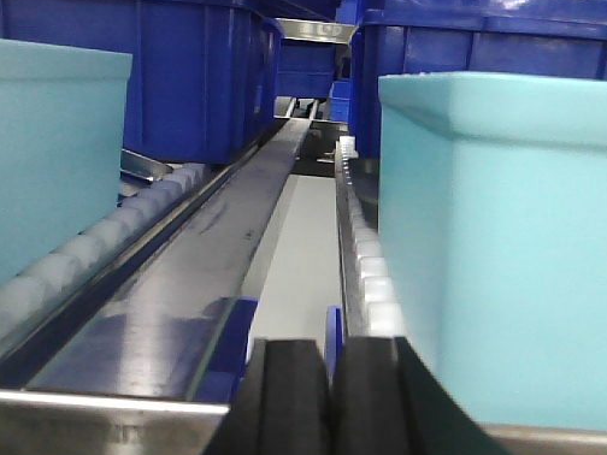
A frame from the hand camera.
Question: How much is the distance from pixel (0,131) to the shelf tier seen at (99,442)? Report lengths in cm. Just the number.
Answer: 17.7

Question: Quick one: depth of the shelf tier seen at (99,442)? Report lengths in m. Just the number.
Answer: 0.187

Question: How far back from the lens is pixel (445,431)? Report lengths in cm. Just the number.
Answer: 8.4

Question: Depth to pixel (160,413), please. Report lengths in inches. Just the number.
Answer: 7.4

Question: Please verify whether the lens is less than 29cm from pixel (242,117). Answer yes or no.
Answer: no

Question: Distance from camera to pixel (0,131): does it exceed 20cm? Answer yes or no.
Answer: yes

